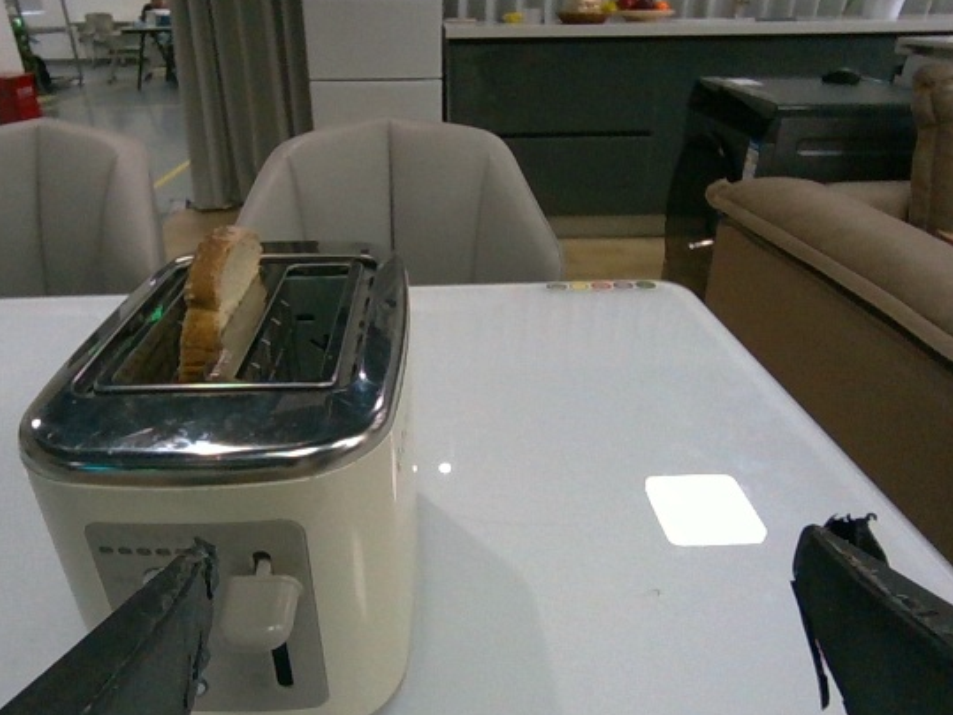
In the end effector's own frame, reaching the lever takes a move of 65 millimeters to the left, 124 millimeters down and 105 millimeters forward.
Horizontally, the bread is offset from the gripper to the left.
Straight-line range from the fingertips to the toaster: 170 millimeters.
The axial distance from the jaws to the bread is 230 millimeters.
